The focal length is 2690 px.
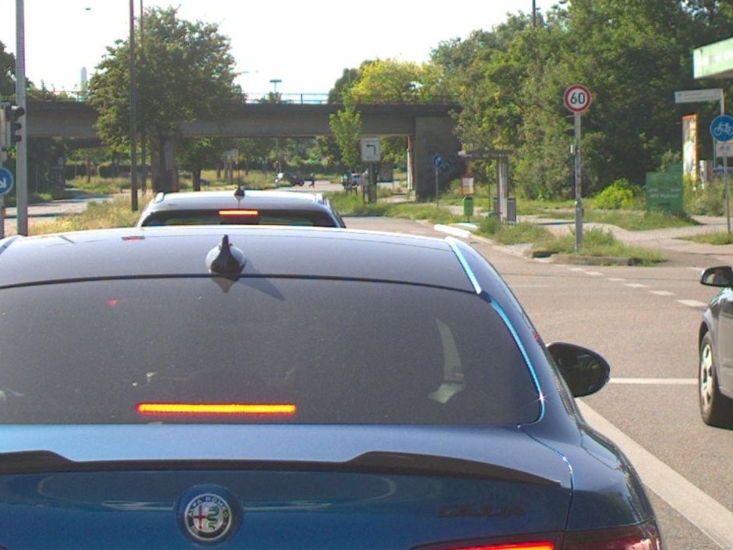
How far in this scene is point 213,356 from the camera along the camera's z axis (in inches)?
190

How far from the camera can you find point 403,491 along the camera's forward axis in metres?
4.63

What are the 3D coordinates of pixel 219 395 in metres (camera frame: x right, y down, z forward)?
(-0.25, 0.20, 4.58)

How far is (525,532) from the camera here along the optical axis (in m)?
4.65

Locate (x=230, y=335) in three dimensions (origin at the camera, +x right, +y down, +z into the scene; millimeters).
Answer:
(-257, 114, 5113)

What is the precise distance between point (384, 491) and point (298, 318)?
0.44 m

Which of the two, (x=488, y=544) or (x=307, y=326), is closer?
(x=488, y=544)

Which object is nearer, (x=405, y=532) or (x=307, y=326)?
(x=405, y=532)

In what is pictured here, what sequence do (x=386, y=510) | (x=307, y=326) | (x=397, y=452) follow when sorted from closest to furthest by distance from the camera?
(x=386, y=510)
(x=397, y=452)
(x=307, y=326)

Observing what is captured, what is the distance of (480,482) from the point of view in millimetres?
4774

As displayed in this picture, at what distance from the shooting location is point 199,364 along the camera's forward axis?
457 cm

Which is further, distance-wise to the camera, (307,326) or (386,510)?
(307,326)

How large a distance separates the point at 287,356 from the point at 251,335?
0.42m

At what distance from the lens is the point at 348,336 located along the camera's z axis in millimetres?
5224

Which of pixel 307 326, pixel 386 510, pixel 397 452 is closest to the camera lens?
pixel 386 510

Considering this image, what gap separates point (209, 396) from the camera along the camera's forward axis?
475cm

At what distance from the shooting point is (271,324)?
5.05m

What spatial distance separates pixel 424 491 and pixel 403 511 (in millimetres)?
56

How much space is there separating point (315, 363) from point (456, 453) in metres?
0.30

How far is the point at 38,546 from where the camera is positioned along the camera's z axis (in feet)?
15.0

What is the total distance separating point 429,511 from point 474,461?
0.31 m

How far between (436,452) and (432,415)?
190 millimetres

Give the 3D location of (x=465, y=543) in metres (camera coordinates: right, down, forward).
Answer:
(0.17, 0.45, 4.53)
